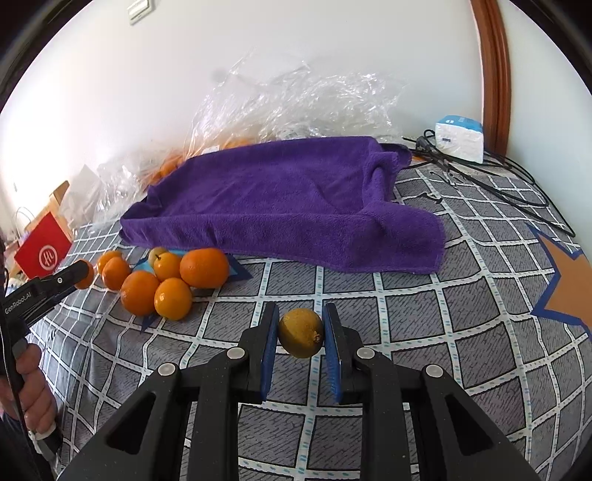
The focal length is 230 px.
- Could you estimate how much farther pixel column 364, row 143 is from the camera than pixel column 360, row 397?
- 8.7 inches.
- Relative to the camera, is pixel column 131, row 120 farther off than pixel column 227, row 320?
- Yes.
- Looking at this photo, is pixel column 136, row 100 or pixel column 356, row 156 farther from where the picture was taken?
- Pixel column 136, row 100.
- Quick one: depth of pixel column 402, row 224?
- 5.8 inches.
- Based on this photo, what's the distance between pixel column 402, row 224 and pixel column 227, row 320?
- 5.6 inches.
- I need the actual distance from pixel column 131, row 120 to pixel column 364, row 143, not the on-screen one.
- 25.0 inches.
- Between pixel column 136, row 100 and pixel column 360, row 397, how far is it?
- 29.1 inches.
